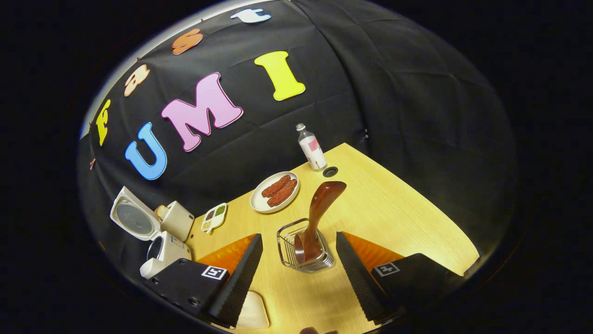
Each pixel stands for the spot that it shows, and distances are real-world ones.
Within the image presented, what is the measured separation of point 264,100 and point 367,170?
20.77 inches

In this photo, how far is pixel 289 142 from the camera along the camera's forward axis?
0.691 m

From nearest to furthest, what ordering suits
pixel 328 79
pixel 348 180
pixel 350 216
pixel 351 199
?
pixel 350 216 < pixel 351 199 < pixel 348 180 < pixel 328 79

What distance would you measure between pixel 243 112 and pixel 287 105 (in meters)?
0.203

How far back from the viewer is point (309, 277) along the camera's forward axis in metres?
0.220

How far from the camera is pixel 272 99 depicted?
1.910ft

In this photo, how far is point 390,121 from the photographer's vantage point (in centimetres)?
58.7

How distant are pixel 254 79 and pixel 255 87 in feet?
0.161

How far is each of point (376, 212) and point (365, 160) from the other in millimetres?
222

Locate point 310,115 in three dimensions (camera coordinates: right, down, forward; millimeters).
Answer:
(63, -297, 656)

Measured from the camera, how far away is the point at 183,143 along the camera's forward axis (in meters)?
0.551

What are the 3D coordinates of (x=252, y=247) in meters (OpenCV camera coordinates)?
(-0.039, 0.076, 0.108)

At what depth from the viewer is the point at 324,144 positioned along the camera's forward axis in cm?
74.2

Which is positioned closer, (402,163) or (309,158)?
(309,158)

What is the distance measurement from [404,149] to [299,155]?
0.556m

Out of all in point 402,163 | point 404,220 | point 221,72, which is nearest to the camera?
point 404,220

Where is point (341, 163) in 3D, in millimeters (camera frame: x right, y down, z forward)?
(151, -27, 493)

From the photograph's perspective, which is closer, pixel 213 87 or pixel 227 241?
pixel 227 241

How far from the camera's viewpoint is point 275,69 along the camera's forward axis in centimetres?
51.6

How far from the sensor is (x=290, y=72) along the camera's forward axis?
1.762ft

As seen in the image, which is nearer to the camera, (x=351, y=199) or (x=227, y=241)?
(x=351, y=199)

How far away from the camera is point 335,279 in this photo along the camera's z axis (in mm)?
195
